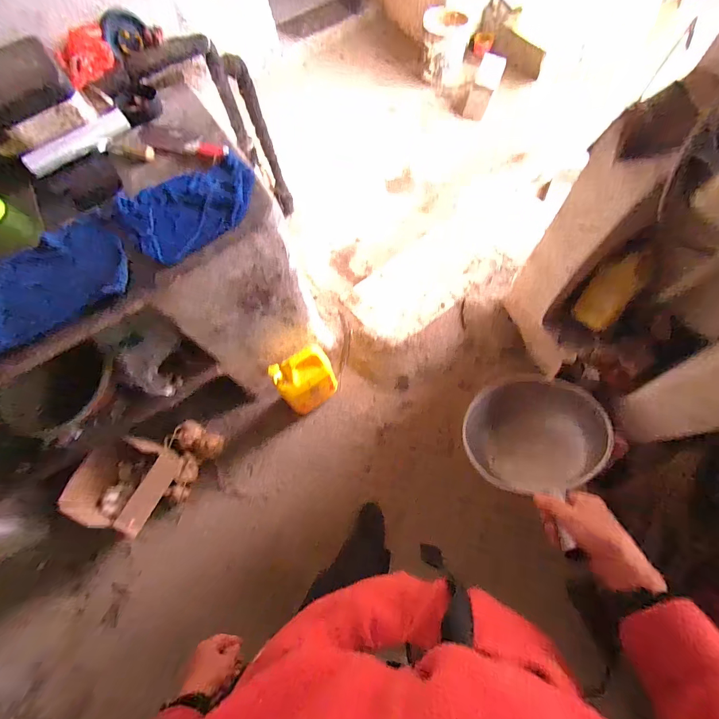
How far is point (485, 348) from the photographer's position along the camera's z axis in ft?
4.273

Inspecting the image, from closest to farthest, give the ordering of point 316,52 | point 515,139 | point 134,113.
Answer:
point 134,113 < point 515,139 < point 316,52

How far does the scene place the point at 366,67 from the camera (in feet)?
7.097

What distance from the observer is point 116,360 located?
3.032 ft

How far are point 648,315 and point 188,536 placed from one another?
1.651 m

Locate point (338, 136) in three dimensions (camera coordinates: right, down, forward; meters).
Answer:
(-0.141, -1.492, 2.378)

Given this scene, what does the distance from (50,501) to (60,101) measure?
43.27 inches

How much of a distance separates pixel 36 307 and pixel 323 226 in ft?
3.794

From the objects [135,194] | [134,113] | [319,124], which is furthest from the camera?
[319,124]

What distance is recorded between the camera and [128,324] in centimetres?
88.9

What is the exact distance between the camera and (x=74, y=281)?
75.1cm

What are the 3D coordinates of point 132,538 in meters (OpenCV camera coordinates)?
(-0.706, 0.556, 1.102)

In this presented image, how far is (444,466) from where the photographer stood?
1.206 m

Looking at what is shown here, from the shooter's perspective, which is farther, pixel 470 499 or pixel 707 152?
pixel 470 499

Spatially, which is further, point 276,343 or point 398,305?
point 398,305

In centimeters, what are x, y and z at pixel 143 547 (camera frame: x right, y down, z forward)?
(-68.1, 59.2, 111.6)

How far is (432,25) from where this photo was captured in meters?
1.791

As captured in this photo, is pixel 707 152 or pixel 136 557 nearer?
pixel 707 152

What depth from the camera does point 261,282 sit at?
0.887 metres

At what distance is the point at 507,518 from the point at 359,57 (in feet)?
8.411

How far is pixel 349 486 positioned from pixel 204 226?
3.056 feet

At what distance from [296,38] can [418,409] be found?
223.9 cm

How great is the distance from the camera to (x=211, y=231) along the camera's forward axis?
0.750 metres
